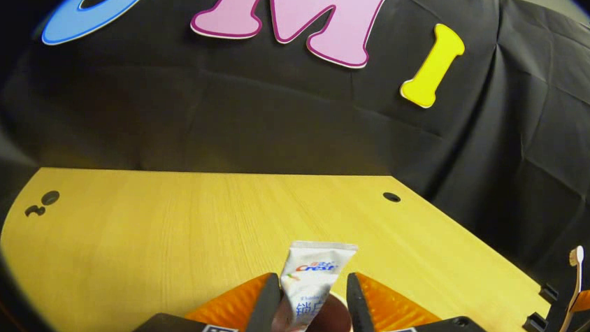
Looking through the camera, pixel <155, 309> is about 0.164 metres away.
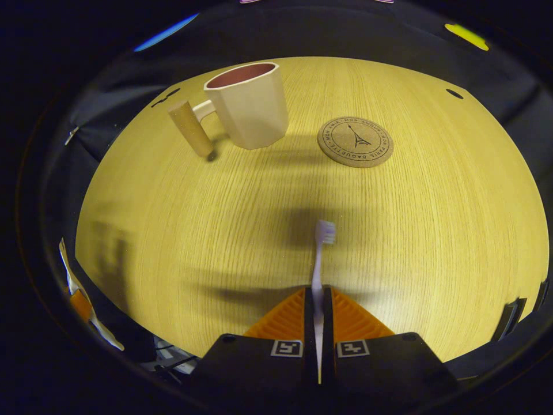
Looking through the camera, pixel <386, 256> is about 0.134 metres away.
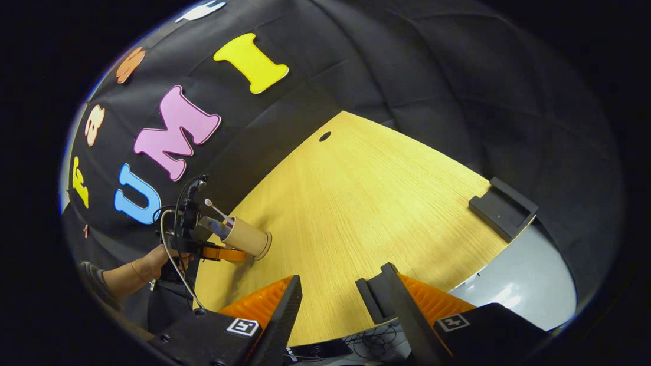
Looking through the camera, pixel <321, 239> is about 0.323 metres away.
